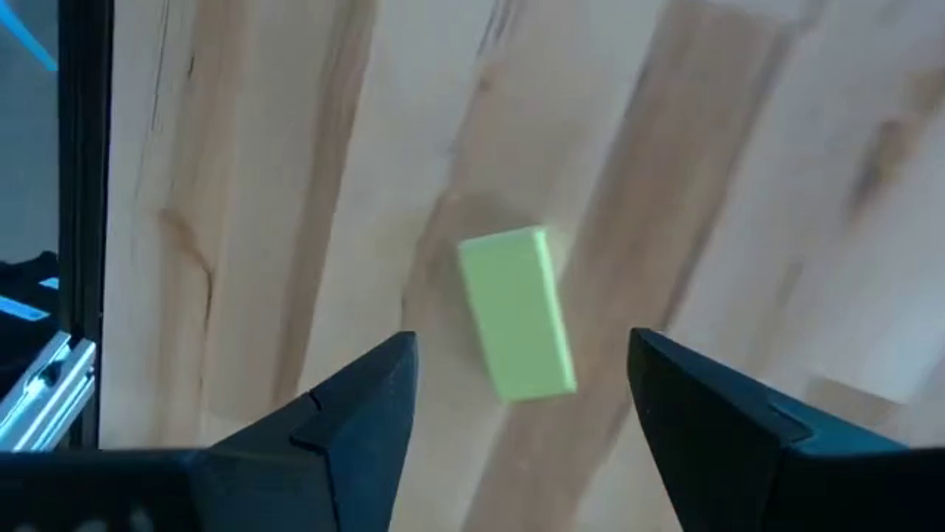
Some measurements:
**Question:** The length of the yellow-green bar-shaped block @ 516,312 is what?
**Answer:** 67 mm

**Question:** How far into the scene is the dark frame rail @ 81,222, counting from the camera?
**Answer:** 196 mm

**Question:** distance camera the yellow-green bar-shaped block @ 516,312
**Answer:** 181 mm

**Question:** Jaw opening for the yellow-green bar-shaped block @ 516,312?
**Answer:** 32 mm

